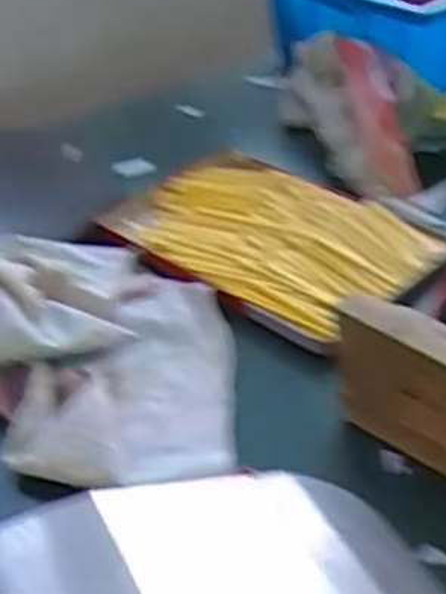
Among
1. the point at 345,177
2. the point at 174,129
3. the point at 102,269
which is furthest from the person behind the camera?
the point at 174,129

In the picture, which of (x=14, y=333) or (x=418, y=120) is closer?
(x=14, y=333)

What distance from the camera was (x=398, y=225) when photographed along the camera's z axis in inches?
20.21

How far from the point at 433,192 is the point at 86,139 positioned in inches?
11.83

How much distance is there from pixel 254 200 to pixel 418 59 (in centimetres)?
16.0

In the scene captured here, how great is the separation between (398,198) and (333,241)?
2.10 inches

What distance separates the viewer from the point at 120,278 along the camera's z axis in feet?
1.66

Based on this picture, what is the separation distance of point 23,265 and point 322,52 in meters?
0.29

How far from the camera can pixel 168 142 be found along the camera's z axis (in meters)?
0.70

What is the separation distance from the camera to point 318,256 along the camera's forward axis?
0.50 metres

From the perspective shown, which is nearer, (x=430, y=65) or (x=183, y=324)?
(x=183, y=324)

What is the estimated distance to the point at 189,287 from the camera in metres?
0.49

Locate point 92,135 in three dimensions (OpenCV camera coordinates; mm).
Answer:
(-102, -127, 712)

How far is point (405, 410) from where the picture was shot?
1.197 feet

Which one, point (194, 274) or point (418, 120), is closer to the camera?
point (194, 274)

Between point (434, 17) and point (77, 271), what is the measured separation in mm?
285

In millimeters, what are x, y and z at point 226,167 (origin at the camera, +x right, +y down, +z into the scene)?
(3, -87, 595)

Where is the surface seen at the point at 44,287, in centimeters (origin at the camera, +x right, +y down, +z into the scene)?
(-9.5, -0.4, 48.0)

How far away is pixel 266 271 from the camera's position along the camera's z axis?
49.2 centimetres

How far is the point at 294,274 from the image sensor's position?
1.615 ft

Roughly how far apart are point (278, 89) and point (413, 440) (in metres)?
0.40

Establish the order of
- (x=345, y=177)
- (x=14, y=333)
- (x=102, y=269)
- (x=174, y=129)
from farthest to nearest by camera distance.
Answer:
(x=174, y=129), (x=345, y=177), (x=102, y=269), (x=14, y=333)

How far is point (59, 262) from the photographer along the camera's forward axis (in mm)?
499
